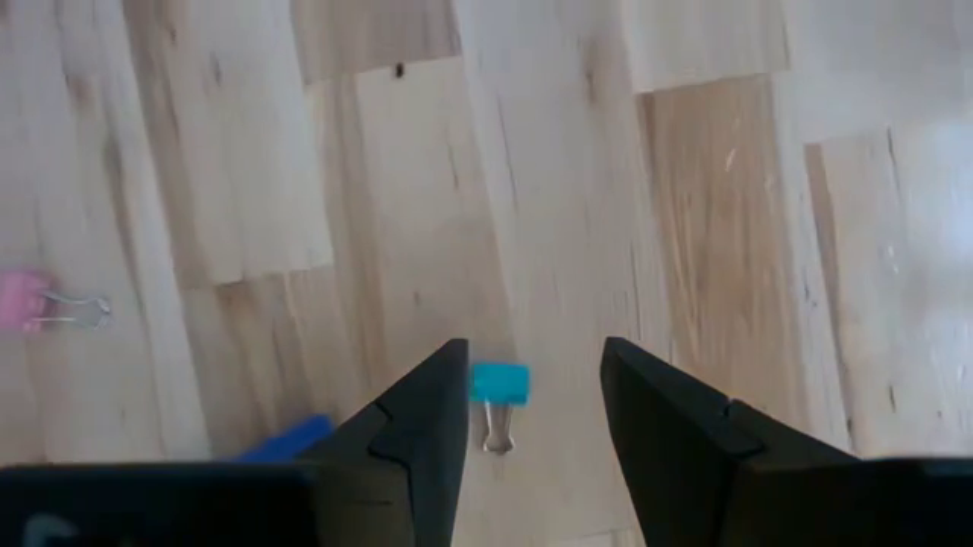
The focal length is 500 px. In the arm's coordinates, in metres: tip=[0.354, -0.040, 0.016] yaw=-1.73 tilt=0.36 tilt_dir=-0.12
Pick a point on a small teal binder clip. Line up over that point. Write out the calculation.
Small teal binder clip: at (497, 385)
Where the gripper would land: (536, 343)
Gap right in the picture: about -0.010 m
Gap up in the picture: about -0.011 m
Picture right, in the arm's axes = (cos(yaw), sin(yaw)) = (cos(-1.73), sin(-1.73)) = (-0.159, -0.987)
Picture up, in the arm's axes = (-sin(yaw), cos(yaw)) = (0.987, -0.159)
Move = gap right * picture right + gap up * picture up = -0.010 * (-0.159, -0.987) + (-0.011) * (0.987, -0.159) = (-0.009, 0.012) m
New position = tip + move = (0.354, -0.040) + (-0.009, 0.012) = (0.345, -0.028) m
Length of the move = sqrt((-0.009)^2 + 0.012^2) = 0.015 m
Lined up before the move (within 0.02 m)? 0.015 < 0.02, so yes
